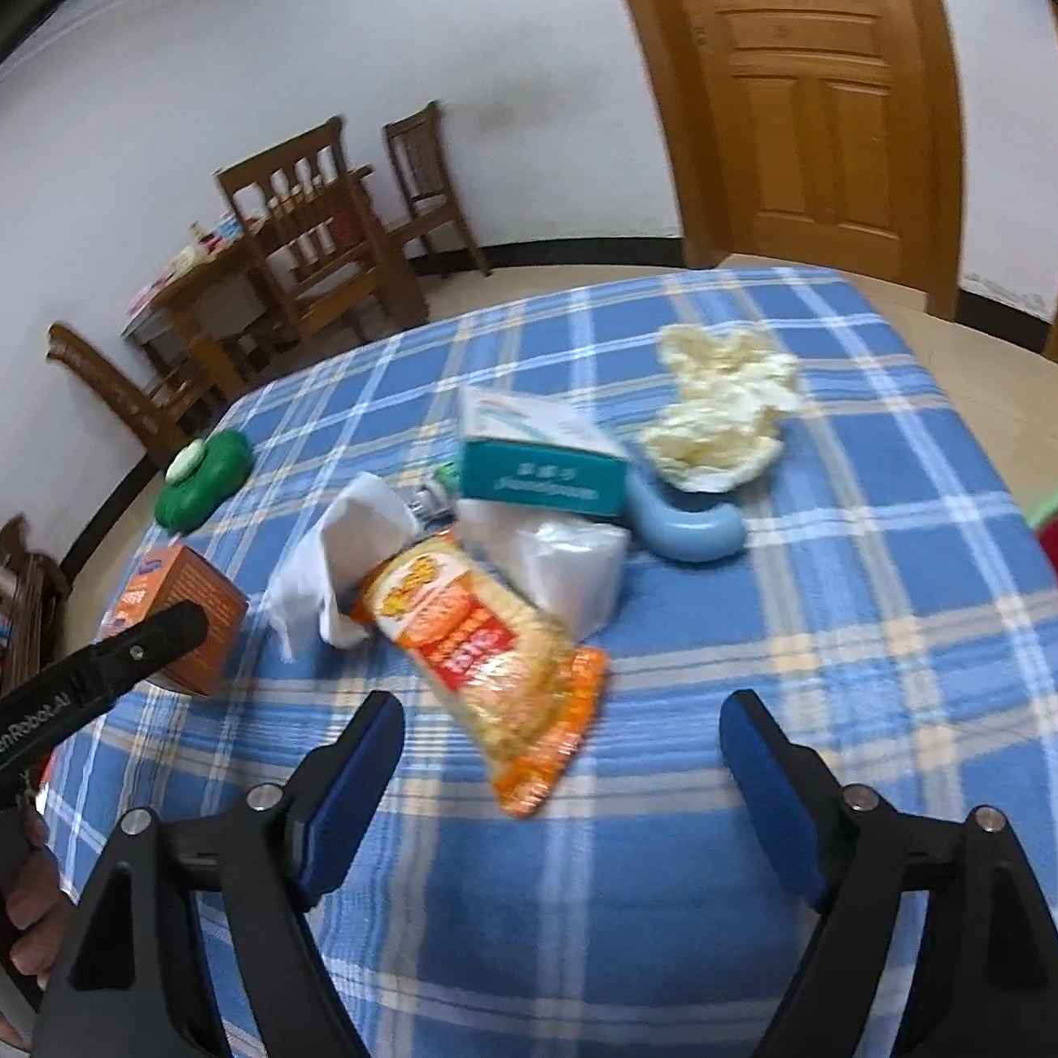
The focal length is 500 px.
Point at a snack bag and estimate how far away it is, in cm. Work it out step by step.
Position in the image: (506, 670)
Edge pixels: (441, 701), (554, 620)
Span in the image = sqrt((554 - 441)**2 + (701 - 620)**2) = 139 px
Real span ~ 4.2 cm
Distance = focal length * real span / span in the image = 500 * 4.2 / 139 = 15.1 cm
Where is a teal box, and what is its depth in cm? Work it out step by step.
Position in the image: (528, 449)
Edge pixels: (461, 441), (626, 464)
Span in the image = sqrt((626 - 461)**2 + (464 - 441)**2) = 167 px
Real span ~ 4.8 cm
Distance = focal length * real span / span in the image = 500 * 4.8 / 167 = 14.4 cm
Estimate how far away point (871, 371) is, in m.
0.203
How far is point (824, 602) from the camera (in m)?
0.143
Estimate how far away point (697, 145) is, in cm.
120.5
